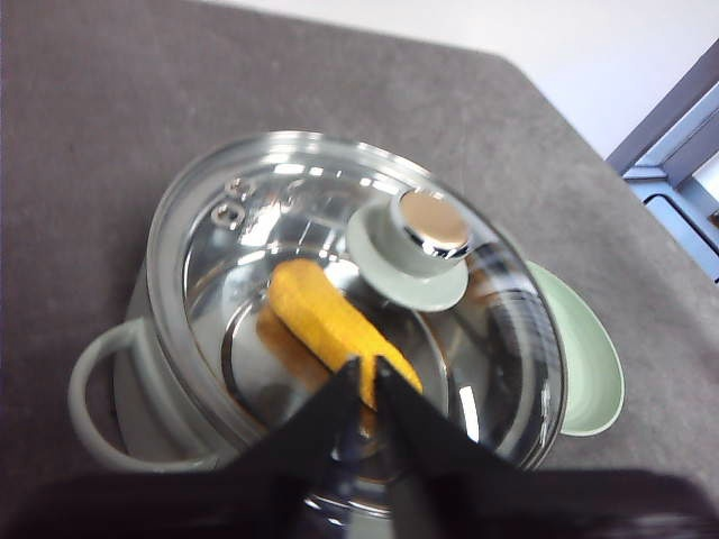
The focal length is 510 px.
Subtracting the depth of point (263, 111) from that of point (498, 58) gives 0.46 m.
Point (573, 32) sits 1.07 m from the camera.
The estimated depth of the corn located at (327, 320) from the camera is 0.33 m.
